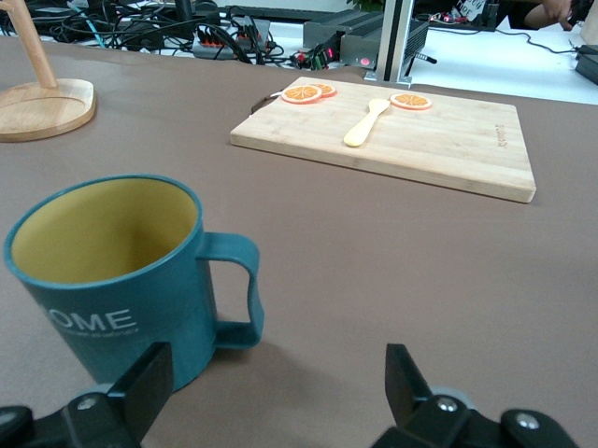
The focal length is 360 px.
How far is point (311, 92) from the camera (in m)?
0.513
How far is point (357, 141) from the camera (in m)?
0.398
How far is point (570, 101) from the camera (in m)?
0.578
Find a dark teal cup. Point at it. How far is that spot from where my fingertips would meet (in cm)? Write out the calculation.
Where the fingertips would meet: at (279, 364), depth ≈ 16.4 cm
Dark teal cup: at (113, 254), depth ≈ 21.5 cm
Forward = object depth - fingertip depth = 21.5 - 16.4 = 5.1 cm
Right of the fingertips ≈ -10.2 cm
Down from the fingertips ≈ -4.6 cm
Total distance = √(forward² + right² + down²) = √(5.1² + (-10.2)² + (-4.6)²) = 12.3 cm
